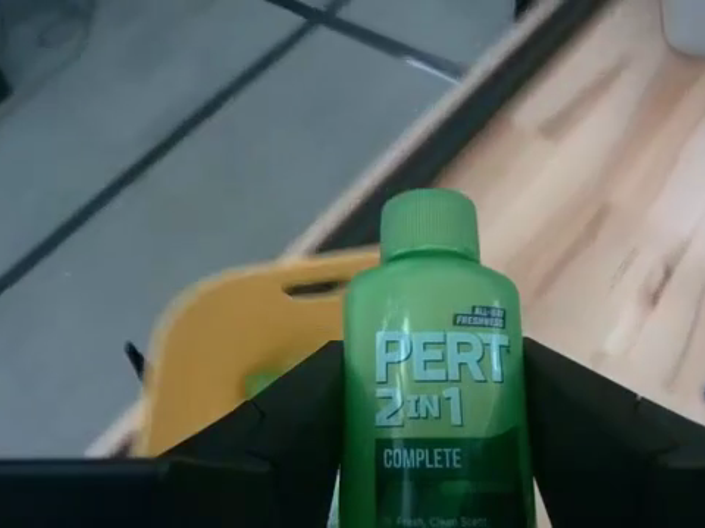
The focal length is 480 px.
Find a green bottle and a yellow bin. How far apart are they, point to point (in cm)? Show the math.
Green bottle: at (436, 474), depth ~ 8.2 cm
Yellow bin: at (254, 317), depth ~ 23.2 cm
Offset across the image ~ 7.5 cm
Depth offset = 23.2 - 8.2 = 15.0 cm
Straight-line distance = sqrt(offset across the image**2 + depth offset**2) = sqrt(7.5**2 + 15.0**2) = 16.8 cm
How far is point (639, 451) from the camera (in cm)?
6.0
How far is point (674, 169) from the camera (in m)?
0.294
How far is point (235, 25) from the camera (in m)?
2.068
